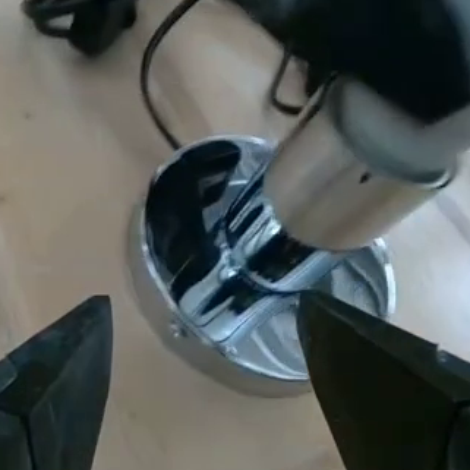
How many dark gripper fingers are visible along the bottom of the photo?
Two
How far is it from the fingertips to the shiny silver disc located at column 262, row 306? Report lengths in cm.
4.6 centimetres
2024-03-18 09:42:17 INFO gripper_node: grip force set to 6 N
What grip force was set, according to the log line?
6 N
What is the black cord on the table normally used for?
It normally carries electrical power or signals to a device.
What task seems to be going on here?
The gripper seems to be reaching toward a shiny metal object on the table, perhaps to grasp it.
